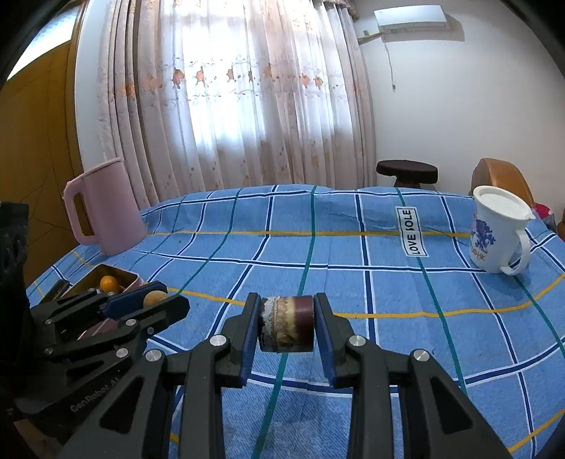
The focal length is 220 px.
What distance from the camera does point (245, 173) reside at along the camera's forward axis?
127.3 centimetres

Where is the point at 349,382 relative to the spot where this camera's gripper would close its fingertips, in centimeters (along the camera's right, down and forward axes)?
(2.2, 1.4, -6.5)

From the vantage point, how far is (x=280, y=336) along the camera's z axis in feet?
0.340

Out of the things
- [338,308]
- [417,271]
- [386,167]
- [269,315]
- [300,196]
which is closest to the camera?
[269,315]

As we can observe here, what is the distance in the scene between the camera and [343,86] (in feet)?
5.205

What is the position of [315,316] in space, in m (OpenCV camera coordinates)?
(0.015, 0.036, 0.103)

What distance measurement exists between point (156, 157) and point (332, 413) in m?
1.171

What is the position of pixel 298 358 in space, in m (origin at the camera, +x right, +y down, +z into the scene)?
(0.011, 0.096, 0.162)

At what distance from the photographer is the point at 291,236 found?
0.347 m

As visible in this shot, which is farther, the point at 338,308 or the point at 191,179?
the point at 191,179

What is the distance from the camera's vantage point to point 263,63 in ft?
3.404

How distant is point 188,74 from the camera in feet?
2.683

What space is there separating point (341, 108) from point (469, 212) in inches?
73.51

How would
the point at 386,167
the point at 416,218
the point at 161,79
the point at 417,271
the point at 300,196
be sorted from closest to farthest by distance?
the point at 417,271
the point at 416,218
the point at 300,196
the point at 161,79
the point at 386,167

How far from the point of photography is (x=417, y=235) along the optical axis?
0.284m

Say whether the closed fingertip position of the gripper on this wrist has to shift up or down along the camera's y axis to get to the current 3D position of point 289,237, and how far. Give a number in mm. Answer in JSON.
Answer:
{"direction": "up", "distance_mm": 46}

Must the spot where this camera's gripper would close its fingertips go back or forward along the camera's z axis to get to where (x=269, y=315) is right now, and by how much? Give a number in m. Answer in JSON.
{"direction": "back", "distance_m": 0.022}

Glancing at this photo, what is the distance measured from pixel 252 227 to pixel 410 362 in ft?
1.119

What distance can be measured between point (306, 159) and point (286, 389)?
5.279 feet

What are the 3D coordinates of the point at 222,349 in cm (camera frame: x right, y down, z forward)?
(-2.3, 4.0, 7.2)

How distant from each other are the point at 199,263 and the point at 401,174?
6.108ft

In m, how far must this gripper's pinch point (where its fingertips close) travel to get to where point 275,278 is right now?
0.135

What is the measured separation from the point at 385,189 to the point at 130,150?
105.3 cm

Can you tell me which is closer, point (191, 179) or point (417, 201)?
point (417, 201)

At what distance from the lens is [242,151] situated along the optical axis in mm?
1210

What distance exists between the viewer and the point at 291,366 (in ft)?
0.514

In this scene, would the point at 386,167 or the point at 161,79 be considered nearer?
the point at 161,79
